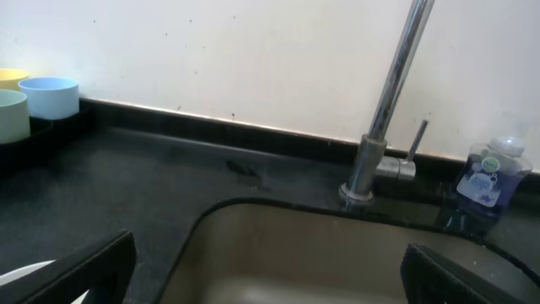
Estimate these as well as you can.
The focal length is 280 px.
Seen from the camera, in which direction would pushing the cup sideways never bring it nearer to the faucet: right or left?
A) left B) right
A
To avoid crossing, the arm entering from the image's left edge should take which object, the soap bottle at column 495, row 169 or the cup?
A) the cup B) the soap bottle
A
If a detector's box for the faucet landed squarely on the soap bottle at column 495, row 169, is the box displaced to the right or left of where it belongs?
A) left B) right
B
